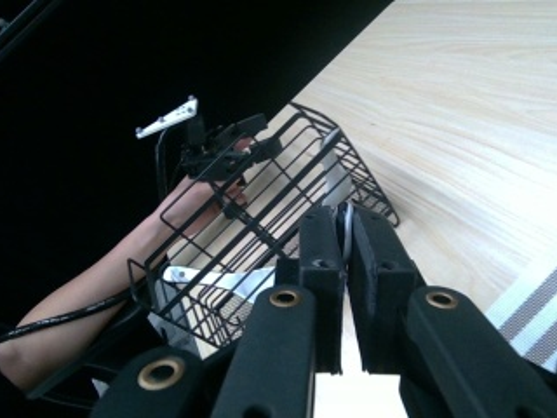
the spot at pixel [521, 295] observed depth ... 26 cm
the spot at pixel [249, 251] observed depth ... 49 cm
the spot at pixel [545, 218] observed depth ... 28 cm
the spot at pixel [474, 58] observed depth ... 45 cm
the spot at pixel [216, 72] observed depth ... 116 cm
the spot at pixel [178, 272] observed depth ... 37 cm
